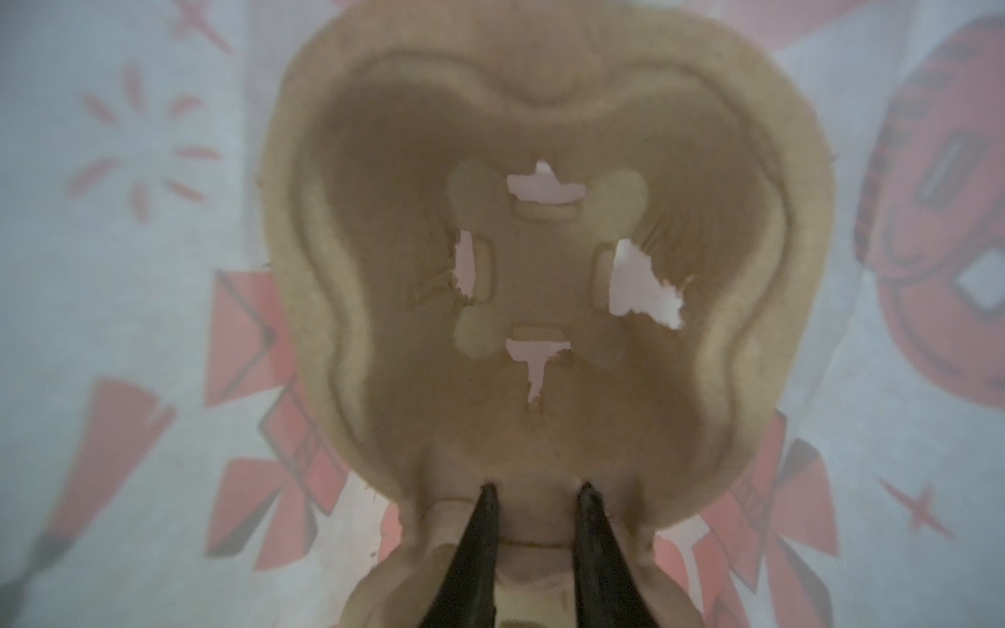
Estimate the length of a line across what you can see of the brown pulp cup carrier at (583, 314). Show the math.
Real span ~ 9.5 cm
Edges: (288, 314), (807, 314)
Span in pixels = 807 - 288 = 519 px
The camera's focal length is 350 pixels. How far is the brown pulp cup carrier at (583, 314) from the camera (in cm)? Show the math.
Distance = focal length * real span / span in pixels = 350 * 9.5 / 519 = 6.4 cm
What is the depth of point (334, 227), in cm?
6.8
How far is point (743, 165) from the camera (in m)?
0.062
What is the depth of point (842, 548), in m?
0.187
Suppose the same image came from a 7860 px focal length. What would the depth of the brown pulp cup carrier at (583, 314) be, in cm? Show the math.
Distance = focal length * real span / span in pixels = 7860 * 9.5 / 519 = 143.9 cm
